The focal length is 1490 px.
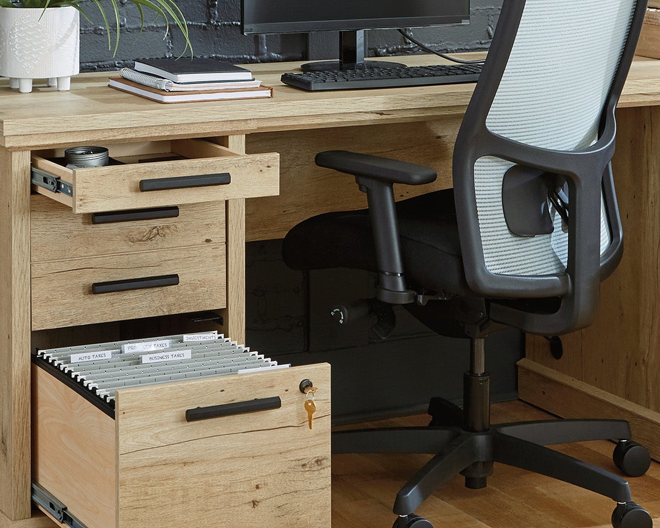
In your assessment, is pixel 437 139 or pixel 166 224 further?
pixel 437 139

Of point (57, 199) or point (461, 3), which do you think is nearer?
point (57, 199)

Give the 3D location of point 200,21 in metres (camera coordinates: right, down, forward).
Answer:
(-0.27, -0.52, 3.15)

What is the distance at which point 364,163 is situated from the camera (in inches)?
101

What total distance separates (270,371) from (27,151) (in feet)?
1.90

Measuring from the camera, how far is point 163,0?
2.89m

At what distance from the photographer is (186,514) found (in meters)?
2.28

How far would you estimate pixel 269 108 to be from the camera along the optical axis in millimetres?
2625

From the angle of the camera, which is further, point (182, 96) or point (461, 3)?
point (461, 3)

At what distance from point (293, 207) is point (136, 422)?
946 millimetres

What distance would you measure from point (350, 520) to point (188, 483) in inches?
24.2

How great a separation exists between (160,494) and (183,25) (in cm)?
100

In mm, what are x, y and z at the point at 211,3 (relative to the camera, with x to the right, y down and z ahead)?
(-253, -553, 3154)

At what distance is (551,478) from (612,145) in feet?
2.48

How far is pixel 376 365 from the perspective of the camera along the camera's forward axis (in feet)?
11.2

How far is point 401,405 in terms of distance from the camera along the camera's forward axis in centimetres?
347

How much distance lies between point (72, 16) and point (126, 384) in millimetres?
788

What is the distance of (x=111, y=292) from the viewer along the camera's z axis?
259 centimetres

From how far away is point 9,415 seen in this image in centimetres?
257

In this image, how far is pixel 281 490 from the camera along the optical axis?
7.70 ft

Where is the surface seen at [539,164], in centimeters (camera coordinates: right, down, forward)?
(36, -17, 253)
